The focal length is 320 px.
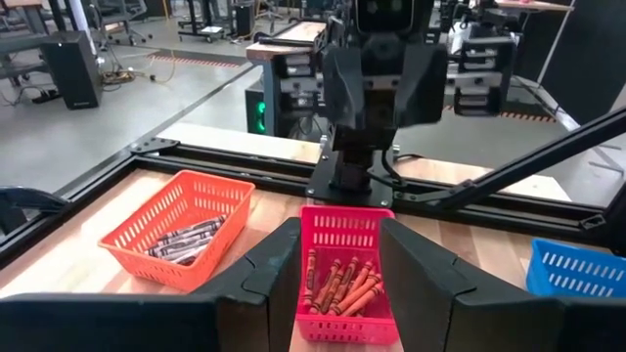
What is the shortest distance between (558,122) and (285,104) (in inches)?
144.21

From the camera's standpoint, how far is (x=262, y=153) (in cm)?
58.5

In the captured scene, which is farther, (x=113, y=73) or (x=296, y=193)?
(x=113, y=73)

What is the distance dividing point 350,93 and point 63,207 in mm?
421

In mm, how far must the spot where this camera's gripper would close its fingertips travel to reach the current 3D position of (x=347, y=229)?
291

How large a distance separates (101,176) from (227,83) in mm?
3377

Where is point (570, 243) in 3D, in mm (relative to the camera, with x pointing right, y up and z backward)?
(346, -88, -424)

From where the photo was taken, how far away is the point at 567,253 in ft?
1.133

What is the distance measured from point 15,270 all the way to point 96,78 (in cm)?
334.7

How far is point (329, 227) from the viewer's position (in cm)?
39.5

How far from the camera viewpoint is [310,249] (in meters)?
0.390

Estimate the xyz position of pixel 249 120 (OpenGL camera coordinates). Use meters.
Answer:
(-0.428, 0.381, -2.087)

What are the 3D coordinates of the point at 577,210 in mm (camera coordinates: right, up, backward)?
(385, -47, -459)

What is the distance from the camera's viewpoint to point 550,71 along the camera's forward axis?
343.6cm

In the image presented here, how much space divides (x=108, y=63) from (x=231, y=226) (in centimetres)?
433.8

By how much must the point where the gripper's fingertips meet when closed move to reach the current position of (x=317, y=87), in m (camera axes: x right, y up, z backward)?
(-0.008, 0.096, -0.157)

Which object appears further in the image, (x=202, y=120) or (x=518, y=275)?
(x=202, y=120)

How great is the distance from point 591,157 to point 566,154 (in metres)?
2.909

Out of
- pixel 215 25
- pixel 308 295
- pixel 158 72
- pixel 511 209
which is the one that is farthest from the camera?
pixel 215 25

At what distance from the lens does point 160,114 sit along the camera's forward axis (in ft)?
9.364

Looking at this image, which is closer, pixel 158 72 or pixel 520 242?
pixel 520 242

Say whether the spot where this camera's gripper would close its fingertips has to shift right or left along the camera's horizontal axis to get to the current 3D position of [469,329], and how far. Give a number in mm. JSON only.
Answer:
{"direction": "right", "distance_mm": 17}

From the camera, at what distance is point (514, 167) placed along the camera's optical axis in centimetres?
40.4

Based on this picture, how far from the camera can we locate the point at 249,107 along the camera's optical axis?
2.046 metres

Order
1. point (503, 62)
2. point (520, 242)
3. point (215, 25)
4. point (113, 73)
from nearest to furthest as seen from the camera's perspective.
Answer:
1. point (503, 62)
2. point (520, 242)
3. point (113, 73)
4. point (215, 25)

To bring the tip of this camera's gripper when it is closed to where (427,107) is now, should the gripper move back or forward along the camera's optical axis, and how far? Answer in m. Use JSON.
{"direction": "forward", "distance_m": 0.122}

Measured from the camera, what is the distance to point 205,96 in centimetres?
326.7
